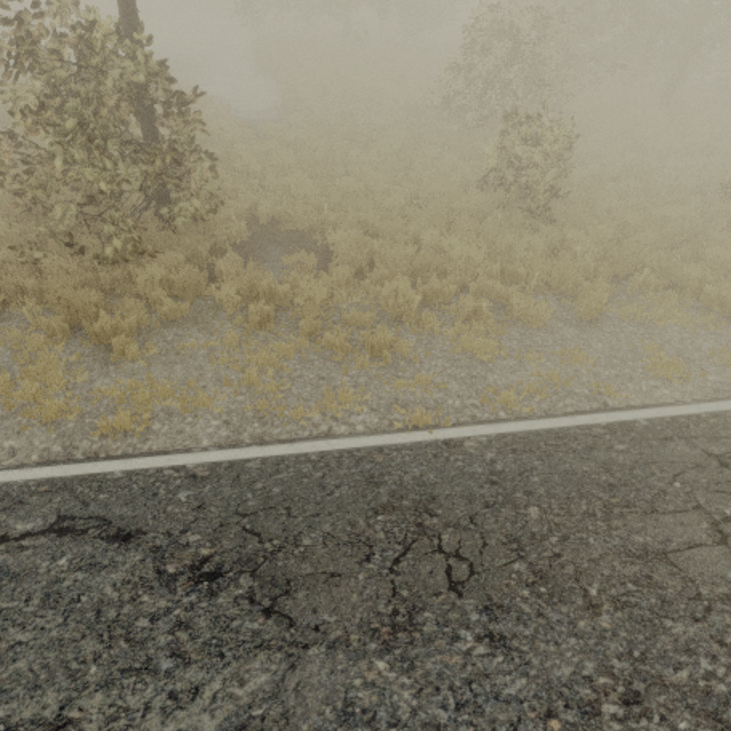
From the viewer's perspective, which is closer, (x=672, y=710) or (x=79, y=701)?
(x=79, y=701)

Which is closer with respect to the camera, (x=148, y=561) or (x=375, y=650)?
(x=375, y=650)

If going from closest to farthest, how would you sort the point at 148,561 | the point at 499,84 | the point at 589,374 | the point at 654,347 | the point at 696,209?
1. the point at 148,561
2. the point at 589,374
3. the point at 654,347
4. the point at 696,209
5. the point at 499,84

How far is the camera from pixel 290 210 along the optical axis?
411 inches

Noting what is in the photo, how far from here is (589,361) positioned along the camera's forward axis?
23.7 ft

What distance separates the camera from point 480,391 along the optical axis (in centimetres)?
632

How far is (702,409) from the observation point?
20.9 ft

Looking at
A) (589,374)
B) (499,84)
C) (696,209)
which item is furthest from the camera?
(499,84)

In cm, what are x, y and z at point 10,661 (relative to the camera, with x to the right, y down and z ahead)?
(-253, 211, 338)

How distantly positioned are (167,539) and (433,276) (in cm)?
568

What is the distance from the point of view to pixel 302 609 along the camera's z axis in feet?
12.7

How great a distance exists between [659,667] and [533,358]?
4210 millimetres

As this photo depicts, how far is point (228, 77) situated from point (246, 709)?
2587 cm

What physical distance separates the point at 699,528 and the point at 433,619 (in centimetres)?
278

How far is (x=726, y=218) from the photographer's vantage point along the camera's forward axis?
38.4 ft

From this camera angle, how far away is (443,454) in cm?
543

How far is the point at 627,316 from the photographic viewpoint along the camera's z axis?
8.39m

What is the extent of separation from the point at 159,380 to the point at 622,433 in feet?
18.2

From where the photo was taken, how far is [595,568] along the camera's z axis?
437cm

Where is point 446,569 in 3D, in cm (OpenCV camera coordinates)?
(68, 174, 425)

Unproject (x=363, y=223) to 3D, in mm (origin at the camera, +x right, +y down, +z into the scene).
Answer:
(-73, -2719, 10264)

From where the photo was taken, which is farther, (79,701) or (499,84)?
(499,84)
